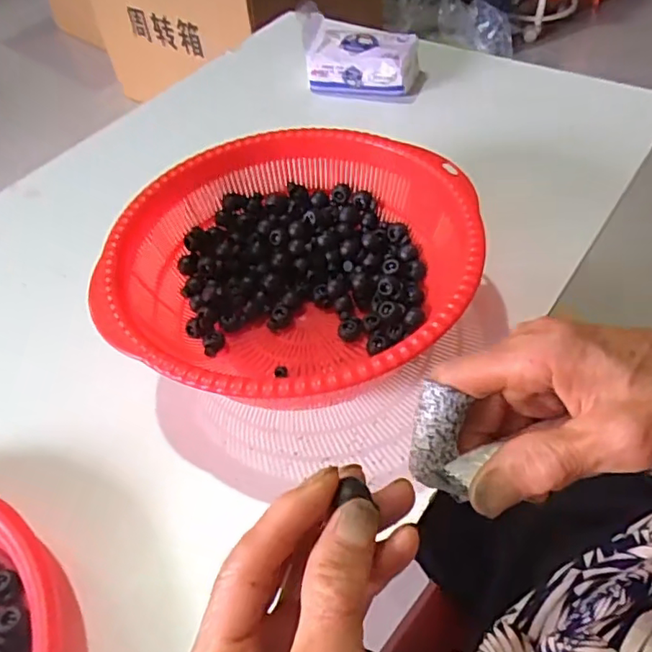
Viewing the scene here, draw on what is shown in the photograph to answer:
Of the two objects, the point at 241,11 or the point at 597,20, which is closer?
the point at 241,11

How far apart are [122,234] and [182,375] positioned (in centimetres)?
12.8

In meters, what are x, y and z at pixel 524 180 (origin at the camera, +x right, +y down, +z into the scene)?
(0.191, -0.140, 0.552)

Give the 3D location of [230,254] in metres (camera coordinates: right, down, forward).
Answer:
(-0.071, -0.053, 0.428)

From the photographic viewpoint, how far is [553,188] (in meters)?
0.54

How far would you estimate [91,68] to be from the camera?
1.83 meters

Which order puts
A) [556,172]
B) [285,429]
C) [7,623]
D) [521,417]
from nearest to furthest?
[521,417]
[7,623]
[285,429]
[556,172]

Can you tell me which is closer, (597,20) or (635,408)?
(635,408)

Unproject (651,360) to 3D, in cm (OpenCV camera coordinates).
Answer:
(12.0, 1.3, 21.3)

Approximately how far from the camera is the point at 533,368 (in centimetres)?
21.8

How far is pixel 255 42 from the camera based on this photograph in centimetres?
67.0

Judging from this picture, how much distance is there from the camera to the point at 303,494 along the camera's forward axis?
19.8 cm

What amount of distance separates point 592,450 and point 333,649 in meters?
0.11

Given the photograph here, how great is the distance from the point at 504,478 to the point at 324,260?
0.827 feet

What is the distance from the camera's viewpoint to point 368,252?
426 millimetres

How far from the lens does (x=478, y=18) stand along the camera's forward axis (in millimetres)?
1643

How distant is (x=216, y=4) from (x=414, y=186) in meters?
1.14

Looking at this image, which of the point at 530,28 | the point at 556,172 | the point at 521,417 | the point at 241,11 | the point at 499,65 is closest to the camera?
the point at 521,417

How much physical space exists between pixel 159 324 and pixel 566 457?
269 millimetres

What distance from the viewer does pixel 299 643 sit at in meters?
0.17

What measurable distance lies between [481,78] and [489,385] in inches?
21.52

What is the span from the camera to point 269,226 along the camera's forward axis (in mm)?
435
